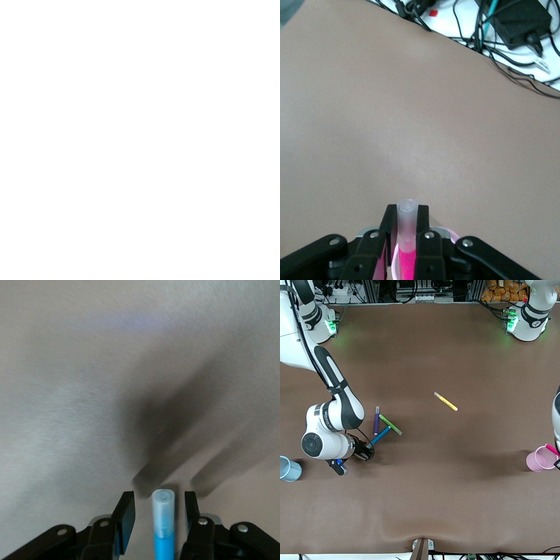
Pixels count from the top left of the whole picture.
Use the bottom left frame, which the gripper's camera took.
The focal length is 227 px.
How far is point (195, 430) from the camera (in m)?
0.144
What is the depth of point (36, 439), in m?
0.150
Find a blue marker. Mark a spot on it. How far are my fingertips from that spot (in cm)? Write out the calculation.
Where the fingertips would meet: at (159, 502), depth ≈ 16.4 cm
Blue marker: at (164, 525), depth ≈ 15.5 cm
Forward = object depth - fingertip depth = 15.5 - 16.4 = -0.9 cm
Right of the fingertips ≈ 0.4 cm
Down from the fingertips ≈ 1.3 cm
Distance = sqrt(forward^2 + right^2 + down^2) = sqrt((-0.9)^2 + 0.4^2 + 1.3^2) = 1.6 cm
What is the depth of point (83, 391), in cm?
13.6
